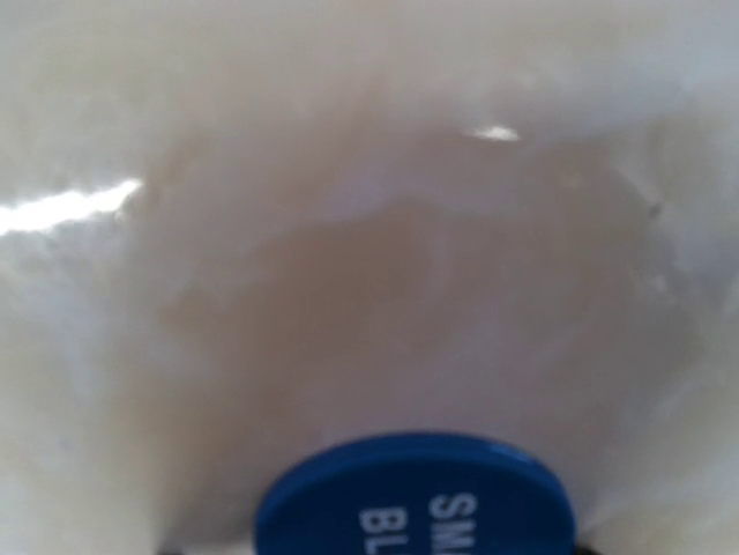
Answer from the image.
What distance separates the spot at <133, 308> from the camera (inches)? about 2.3 inches
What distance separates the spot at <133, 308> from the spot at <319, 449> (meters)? about 0.027 meters
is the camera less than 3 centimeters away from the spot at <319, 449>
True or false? false
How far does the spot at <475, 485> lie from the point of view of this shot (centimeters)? about 7.0 centimeters
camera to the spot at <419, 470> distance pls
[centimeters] about 6.8 centimeters
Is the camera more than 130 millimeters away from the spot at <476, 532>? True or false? false
